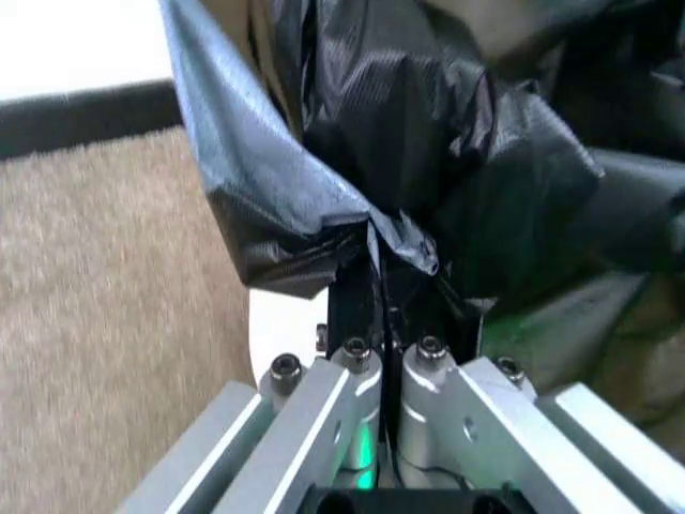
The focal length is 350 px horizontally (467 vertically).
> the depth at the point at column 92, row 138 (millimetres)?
408
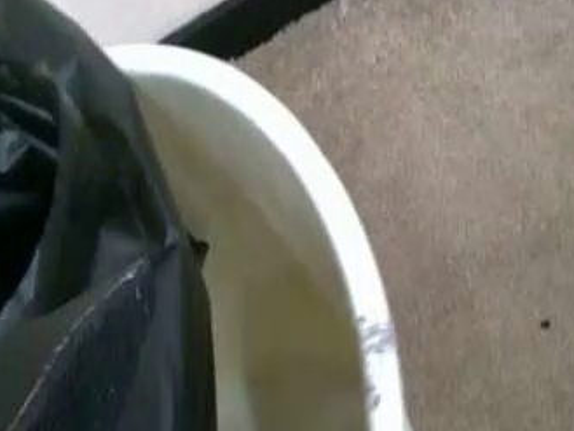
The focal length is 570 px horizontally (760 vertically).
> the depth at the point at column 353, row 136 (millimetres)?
511
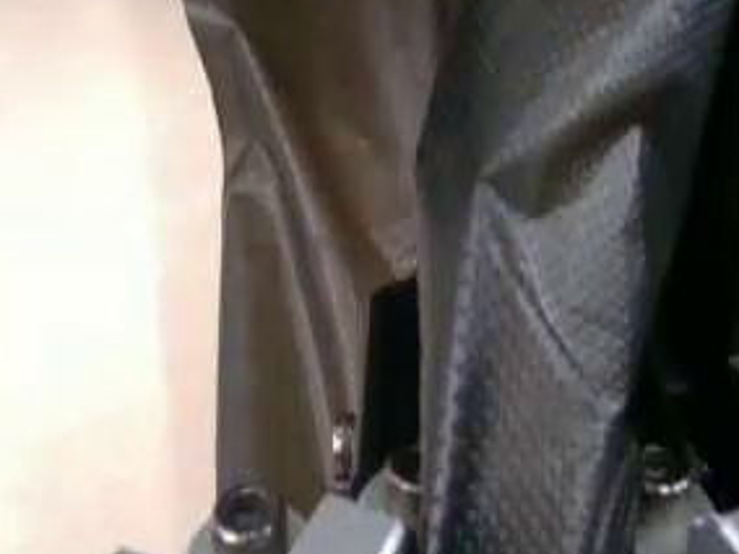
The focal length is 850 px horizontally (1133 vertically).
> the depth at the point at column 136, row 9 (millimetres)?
329
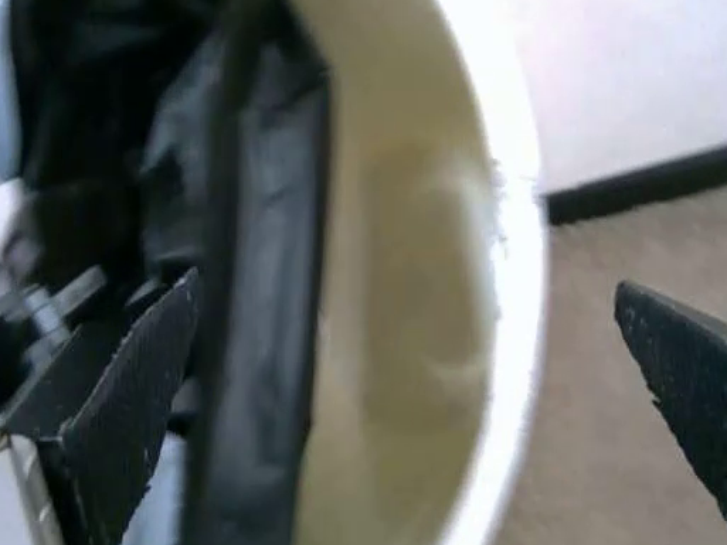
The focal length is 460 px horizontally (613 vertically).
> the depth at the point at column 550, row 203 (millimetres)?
599
